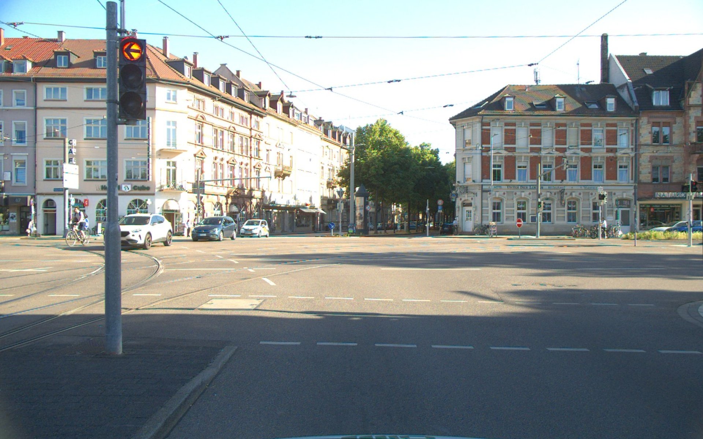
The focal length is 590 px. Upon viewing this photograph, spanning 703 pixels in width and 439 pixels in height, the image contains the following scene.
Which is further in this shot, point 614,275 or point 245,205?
point 245,205

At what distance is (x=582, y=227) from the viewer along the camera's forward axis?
52.9m

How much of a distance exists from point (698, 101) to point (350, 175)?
34.8 meters

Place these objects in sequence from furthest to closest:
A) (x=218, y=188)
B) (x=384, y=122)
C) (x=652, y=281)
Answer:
(x=384, y=122)
(x=218, y=188)
(x=652, y=281)

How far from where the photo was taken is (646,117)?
58232mm

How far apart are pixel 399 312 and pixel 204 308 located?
3053mm

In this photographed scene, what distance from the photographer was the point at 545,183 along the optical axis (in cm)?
5773

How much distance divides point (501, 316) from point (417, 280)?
4.80 metres

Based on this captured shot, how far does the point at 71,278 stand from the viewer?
535 inches

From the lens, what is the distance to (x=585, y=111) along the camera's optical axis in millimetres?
58147

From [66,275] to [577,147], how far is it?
2077 inches

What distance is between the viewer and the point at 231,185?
69159mm

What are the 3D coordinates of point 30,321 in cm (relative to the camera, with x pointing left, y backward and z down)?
(446, -806, 137)

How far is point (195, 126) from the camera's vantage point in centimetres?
6054

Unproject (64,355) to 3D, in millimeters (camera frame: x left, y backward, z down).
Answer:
(3020, -6105, 1372)

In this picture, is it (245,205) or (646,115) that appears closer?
(646,115)

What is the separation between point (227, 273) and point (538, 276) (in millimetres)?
7948

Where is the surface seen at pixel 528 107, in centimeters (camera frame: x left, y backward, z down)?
(-1701, -5867, -1027)

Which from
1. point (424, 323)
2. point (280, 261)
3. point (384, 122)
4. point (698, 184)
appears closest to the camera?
point (424, 323)

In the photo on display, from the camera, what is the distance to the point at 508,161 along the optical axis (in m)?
57.9

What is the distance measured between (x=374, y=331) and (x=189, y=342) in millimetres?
2360

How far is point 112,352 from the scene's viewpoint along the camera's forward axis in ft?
19.8

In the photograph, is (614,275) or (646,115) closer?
(614,275)
